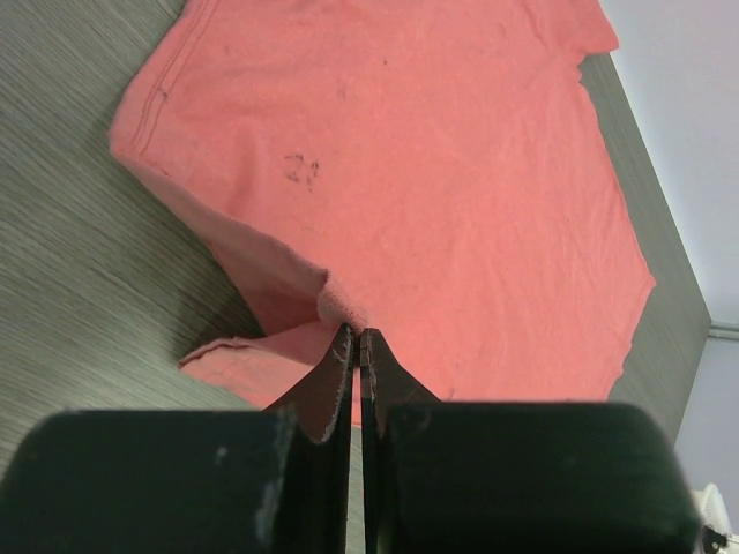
So how much further back is the spot at pixel (425, 209) than the spot at pixel (30, 479), then? (Unit: centimeters)
~36.0 cm

which of the spot at pixel (721, 281) and the spot at pixel (113, 186) does the camera see from farther away
The spot at pixel (721, 281)

Which is farther out, the spot at pixel (480, 232) or the spot at pixel (315, 195)?
The spot at pixel (480, 232)

What's the camera's distance to the spot at pixel (512, 195)? (Unit: centimeters)
~46.4 cm

What is the distance between the spot at pixel (113, 186) and the spot at pixel (480, 232), measured point to point? (Unit: centimeters)
~31.2 cm

Find the distance between the spot at pixel (315, 195) and the spot at pixel (30, 479). (Unit: centimeters)
~30.3 cm

